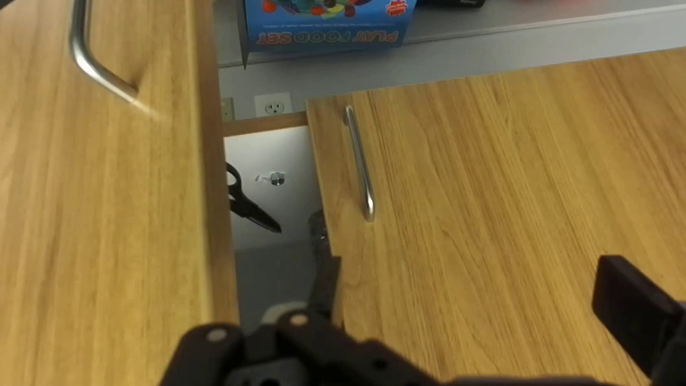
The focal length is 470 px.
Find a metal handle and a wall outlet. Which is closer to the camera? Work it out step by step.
Metal handle: at (368, 201), depth ≈ 37.8 cm
Wall outlet: at (272, 103), depth ≈ 87.8 cm
Compare the depths: 37.8 < 87.8
Closer to the camera: metal handle
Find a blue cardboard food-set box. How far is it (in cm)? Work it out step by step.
Pixel: (305, 17)
Endpoints: (243, 21), (409, 21)
Apparent span = 409 − 243 = 166 px
Physical span ≈ 27.8 cm
Distance from the camera = focal length × physical span ÷ apparent span = 470 × 27.8 ÷ 166 = 78.7 cm
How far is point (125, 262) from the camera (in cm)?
18.9
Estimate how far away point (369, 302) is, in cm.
36.6
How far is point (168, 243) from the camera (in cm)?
18.5
